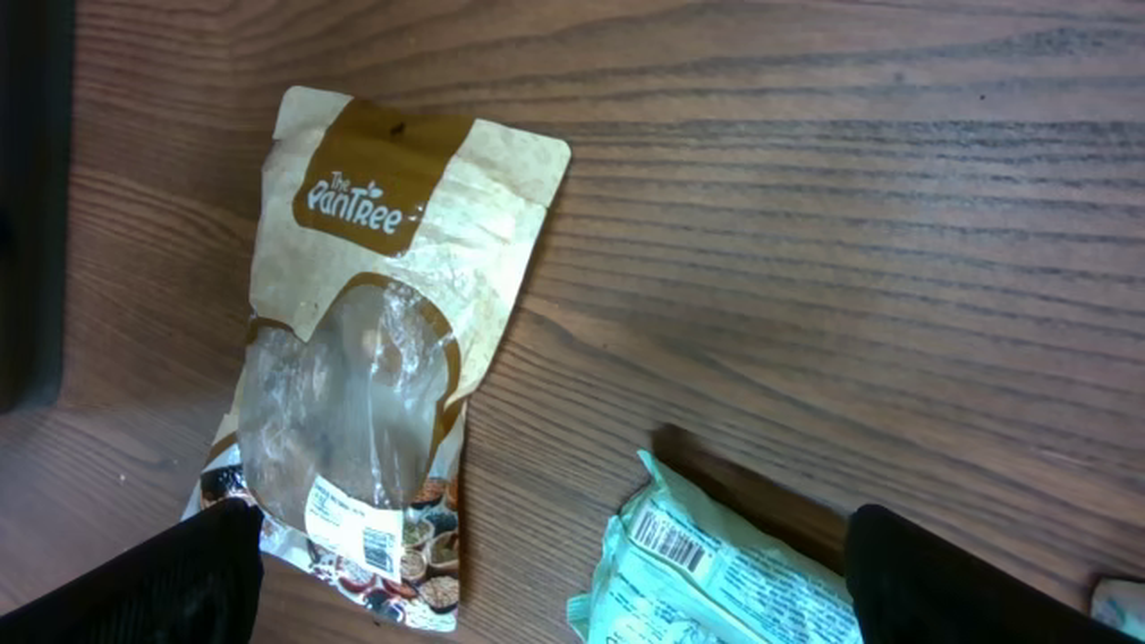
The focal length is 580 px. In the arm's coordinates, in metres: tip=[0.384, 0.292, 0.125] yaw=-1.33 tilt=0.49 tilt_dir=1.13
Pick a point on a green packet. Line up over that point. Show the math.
Green packet: at (702, 582)
Spot straight below the gripper: (704, 374)
Error right in the picture ≈ 0.005 m
Error up in the picture ≈ -0.069 m
Picture right, in the arm's axes = (cos(yaw), sin(yaw)) = (cos(-1.33), sin(-1.33)) = (0.238, -0.971)
Picture up, in the arm's axes = (-sin(yaw), cos(yaw)) = (0.971, 0.238)
Move = error right * picture right + error up * picture up = 0.005 * (0.238, -0.971) + (-0.069) * (0.971, 0.238) = (-0.066, -0.021) m
New position = tip + move = (0.384, 0.292) + (-0.066, -0.021) = (0.318, 0.271) m
Length of the move = sqrt((-0.066)^2 + (-0.021)^2) = 0.069 m
Lined up before moving (within 0.02 m)? 0.069 >= 0.02, so no
